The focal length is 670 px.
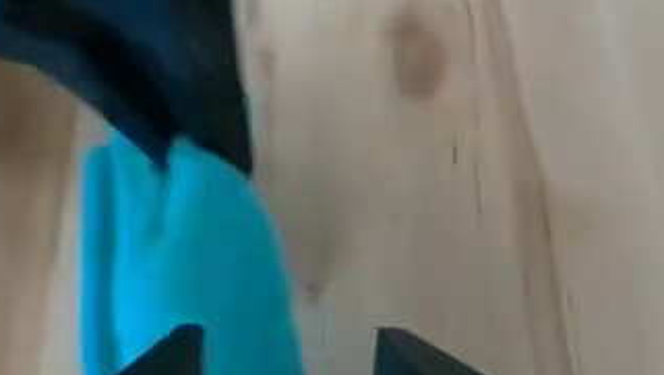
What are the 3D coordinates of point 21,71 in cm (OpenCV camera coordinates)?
(-9.4, -3.5, 19.5)

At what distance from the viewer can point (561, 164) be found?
19.3 cm

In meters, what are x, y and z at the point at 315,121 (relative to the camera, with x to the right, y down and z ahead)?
(-0.005, -0.019, 0.195)

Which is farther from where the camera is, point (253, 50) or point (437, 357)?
point (253, 50)

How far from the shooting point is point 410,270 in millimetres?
175

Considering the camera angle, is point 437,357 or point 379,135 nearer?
point 437,357

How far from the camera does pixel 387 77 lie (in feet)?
0.671

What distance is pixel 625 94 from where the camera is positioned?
0.672 feet

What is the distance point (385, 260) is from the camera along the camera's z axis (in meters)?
0.176

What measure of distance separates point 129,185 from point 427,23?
0.103 m

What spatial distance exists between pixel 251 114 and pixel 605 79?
0.335 feet

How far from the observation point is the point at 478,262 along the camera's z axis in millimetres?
178

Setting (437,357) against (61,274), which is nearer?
(437,357)

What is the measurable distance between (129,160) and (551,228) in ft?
0.373

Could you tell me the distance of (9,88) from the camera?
0.191 m

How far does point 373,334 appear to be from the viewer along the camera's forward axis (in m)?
0.167

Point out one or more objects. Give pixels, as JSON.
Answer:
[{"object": "teal towel", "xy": [193, 280]}]

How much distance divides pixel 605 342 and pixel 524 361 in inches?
0.82
